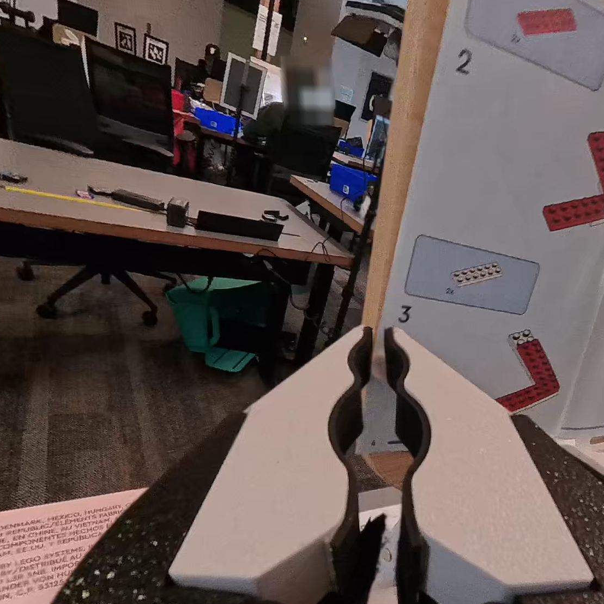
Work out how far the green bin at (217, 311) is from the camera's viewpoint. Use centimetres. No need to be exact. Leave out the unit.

206

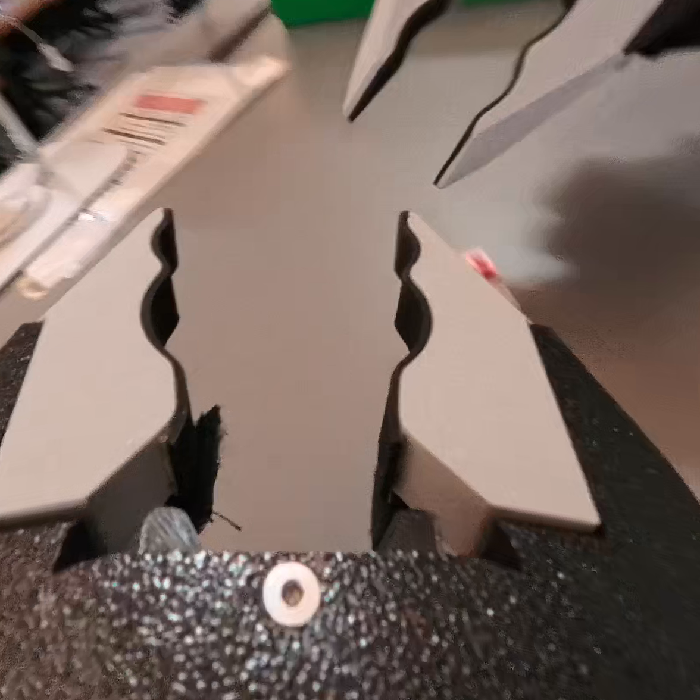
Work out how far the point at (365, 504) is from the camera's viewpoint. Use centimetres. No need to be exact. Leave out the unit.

19

